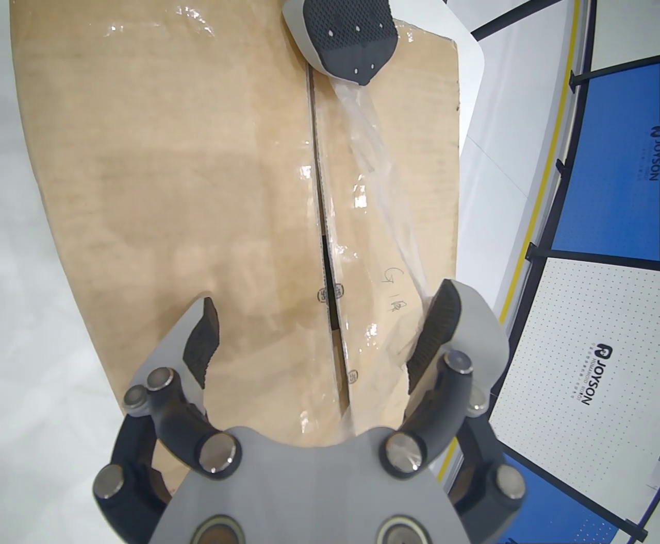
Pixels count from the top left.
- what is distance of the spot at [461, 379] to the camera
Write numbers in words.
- Seven centimetres.
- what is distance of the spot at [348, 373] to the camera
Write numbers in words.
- Seventeen centimetres.
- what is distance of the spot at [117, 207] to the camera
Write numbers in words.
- Ten centimetres.
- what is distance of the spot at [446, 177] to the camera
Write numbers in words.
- Eighteen centimetres.
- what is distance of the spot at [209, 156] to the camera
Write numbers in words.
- Eleven centimetres.
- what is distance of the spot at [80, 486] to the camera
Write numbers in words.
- Twenty-six centimetres.
